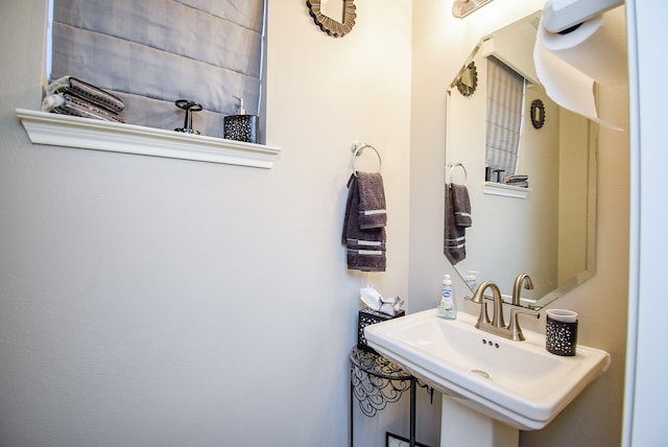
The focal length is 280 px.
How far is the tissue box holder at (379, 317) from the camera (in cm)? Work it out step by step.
Edges: (358, 315), (405, 315)
True span ≈ 21.2 cm
Span in pixels = 405 - 358 = 47 px
Depth = focal length * true span / span in pixels = 280 * 21.2 / 47 = 126.3 cm
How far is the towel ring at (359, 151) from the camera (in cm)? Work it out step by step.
Edges: (355, 142), (355, 173)
True span ≈ 14.6 cm
Span in pixels = 173 - 142 = 31 px
Depth = focal length * true span / span in pixels = 280 * 14.6 / 31 = 131.9 cm
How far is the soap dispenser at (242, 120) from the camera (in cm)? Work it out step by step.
Edges: (240, 97), (240, 141)
True span ≈ 16.5 cm
Span in pixels = 141 - 97 = 44 px
Depth = focal length * true span / span in pixels = 280 * 16.5 / 44 = 105.0 cm
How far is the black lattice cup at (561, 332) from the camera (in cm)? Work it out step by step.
Edges: (562, 309), (562, 356)
True span ≈ 14.0 cm
Span in pixels = 356 - 309 = 47 px
Depth = focal length * true span / span in pixels = 280 * 14.0 / 47 = 83.4 cm
